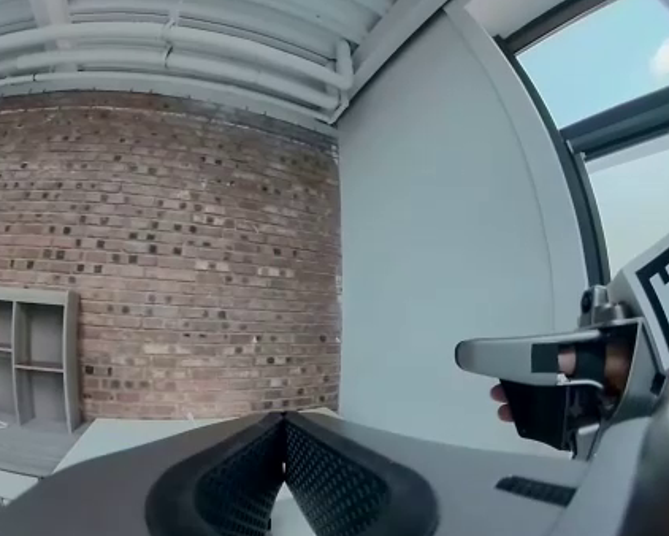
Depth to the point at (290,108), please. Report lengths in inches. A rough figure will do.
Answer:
53 inches
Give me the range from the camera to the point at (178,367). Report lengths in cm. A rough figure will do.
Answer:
86 centimetres
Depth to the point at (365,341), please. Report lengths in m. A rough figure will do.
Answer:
1.25 metres
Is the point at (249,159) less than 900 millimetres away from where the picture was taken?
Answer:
no
